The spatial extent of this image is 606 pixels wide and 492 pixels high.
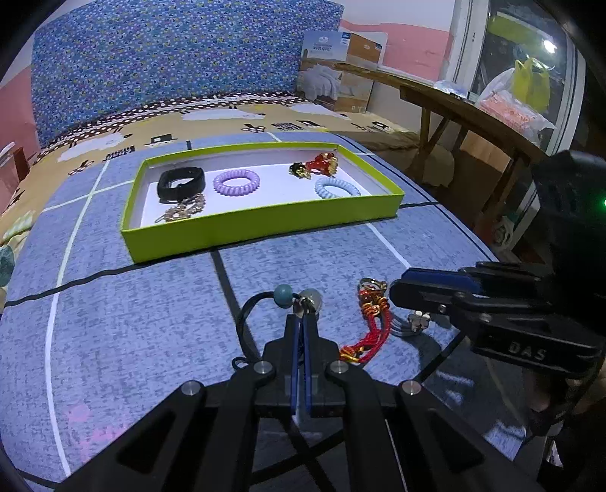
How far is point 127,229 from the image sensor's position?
146 mm

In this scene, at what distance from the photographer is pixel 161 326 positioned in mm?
126

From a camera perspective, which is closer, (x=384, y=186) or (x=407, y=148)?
(x=384, y=186)

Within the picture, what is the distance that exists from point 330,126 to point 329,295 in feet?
2.77

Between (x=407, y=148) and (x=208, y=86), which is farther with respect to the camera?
(x=208, y=86)

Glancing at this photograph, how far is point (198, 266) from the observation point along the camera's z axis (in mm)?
165

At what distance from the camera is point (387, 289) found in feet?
0.58

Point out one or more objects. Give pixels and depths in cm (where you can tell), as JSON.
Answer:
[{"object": "red knotted cord", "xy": [375, 335]}, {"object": "bed", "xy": [132, 302], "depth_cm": 13.2}, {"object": "green tray", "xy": [264, 223], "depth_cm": 18.5}, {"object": "black cord hair tie", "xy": [249, 322]}]

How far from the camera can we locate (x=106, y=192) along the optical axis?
0.712ft

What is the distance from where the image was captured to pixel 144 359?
0.11m

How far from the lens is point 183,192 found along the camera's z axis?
20.8 centimetres

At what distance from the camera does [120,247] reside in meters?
0.16

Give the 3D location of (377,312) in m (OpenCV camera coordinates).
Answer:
(0.055, 0.037, 0.156)

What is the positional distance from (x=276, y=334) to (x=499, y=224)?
128.9cm

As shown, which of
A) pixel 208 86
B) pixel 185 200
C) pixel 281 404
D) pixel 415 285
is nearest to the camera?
pixel 281 404

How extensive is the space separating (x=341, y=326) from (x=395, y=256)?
9.9 cm

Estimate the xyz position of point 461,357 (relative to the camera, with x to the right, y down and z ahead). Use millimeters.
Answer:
(126, 76, 138)

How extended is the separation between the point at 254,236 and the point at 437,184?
1123 mm
